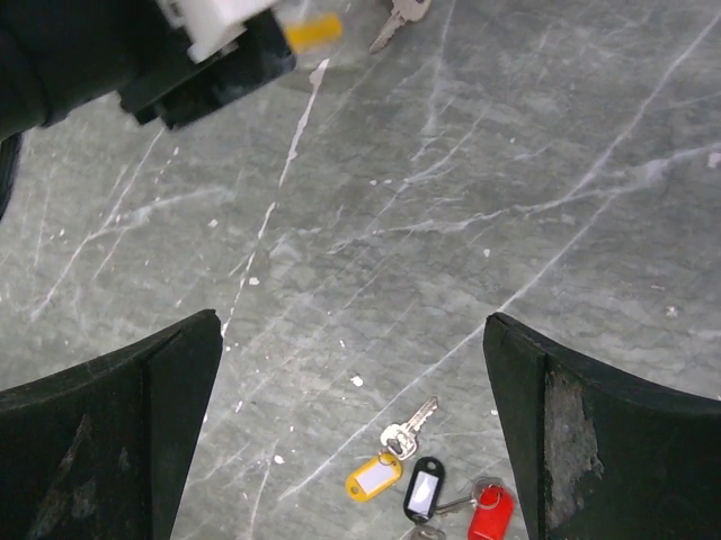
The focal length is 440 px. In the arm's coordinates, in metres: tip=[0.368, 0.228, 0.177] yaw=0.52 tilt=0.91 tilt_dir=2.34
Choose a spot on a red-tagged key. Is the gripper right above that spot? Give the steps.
Red-tagged key: at (491, 518)
Where the gripper would land: (438, 287)
Error right in the picture ≈ 0.038 m
Error up in the picture ≈ -0.155 m
Picture right, in the arm's axes = (cos(yaw), sin(yaw)) = (cos(0.52), sin(0.52)) = (0.868, 0.497)
Picture up, in the arm's axes = (-sin(yaw), cos(yaw)) = (-0.497, 0.868)
Move = error right · picture right + error up · picture up = 0.038 · (0.868, 0.497) + (-0.155) · (-0.497, 0.868) = (0.110, -0.116) m
Target = tip + move = (0.368, 0.228) + (0.110, -0.116) = (0.478, 0.112) m
Length of the move = √(0.110² + (-0.116)²) = 0.160 m
Lined up (within 0.02 m)? 0.160 ≥ 0.02, so no
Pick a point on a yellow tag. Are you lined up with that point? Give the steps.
Yellow tag: at (381, 471)
Where the gripper would land: (438, 287)
Error right in the picture ≈ -0.040 m
Error up in the picture ≈ -0.135 m
Picture right, in the arm's axes = (cos(yaw), sin(yaw)) = (cos(0.52), sin(0.52)) = (0.868, 0.497)
Picture up, in the arm's axes = (-sin(yaw), cos(yaw)) = (-0.497, 0.868)
Move = error right · picture right + error up · picture up = -0.040 · (0.868, 0.497) + (-0.135) · (-0.497, 0.868) = (0.032, -0.137) m
Target = tip + move = (0.368, 0.228) + (0.032, -0.137) = (0.400, 0.091) m
Length of the move = √(0.032² + (-0.137)²) = 0.141 m
Lined up (within 0.02 m)? 0.141 ≥ 0.02, so no
